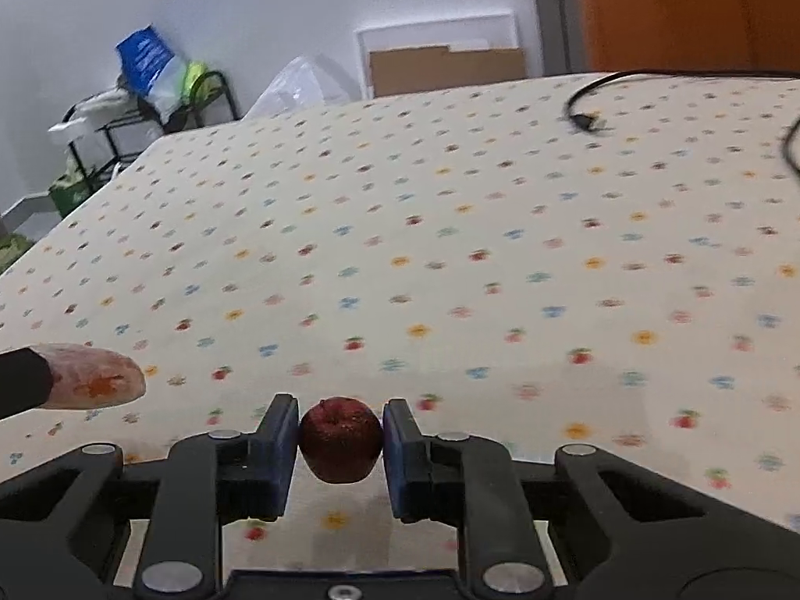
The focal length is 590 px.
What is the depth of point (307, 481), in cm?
18.2
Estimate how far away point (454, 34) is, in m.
1.491
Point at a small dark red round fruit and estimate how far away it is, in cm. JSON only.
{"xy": [340, 432], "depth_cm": 12.1}
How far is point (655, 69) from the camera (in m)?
0.379
